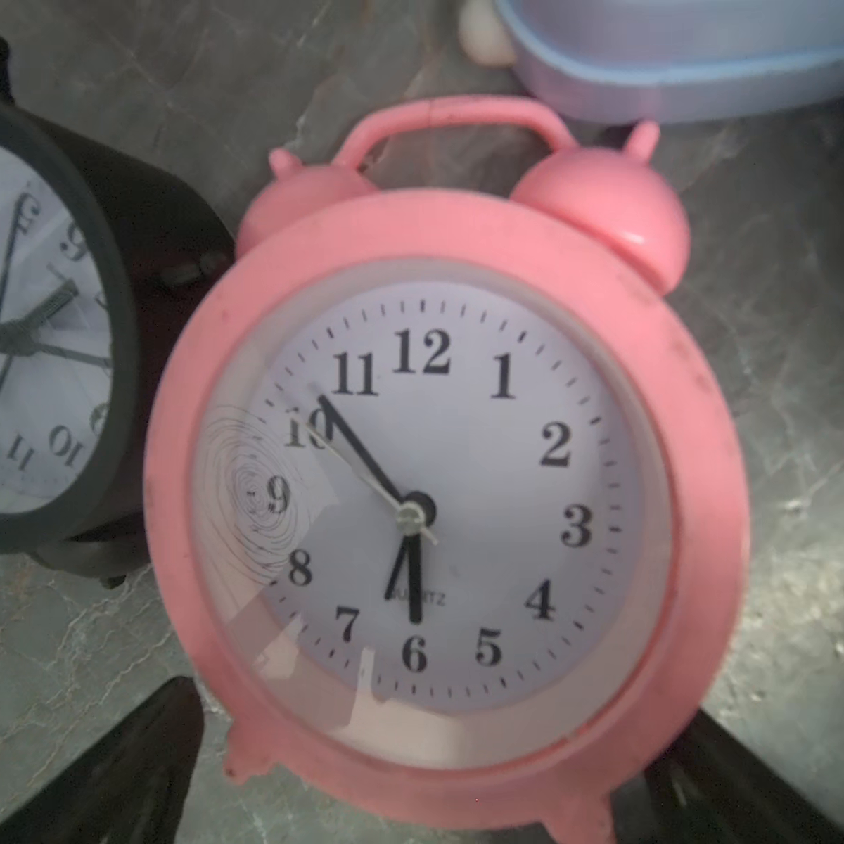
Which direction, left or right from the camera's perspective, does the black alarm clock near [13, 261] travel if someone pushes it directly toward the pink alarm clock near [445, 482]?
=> Right
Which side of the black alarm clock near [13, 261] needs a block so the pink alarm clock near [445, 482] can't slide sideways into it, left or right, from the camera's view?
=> Right
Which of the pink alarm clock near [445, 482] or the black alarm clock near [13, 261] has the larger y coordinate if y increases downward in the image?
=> The pink alarm clock
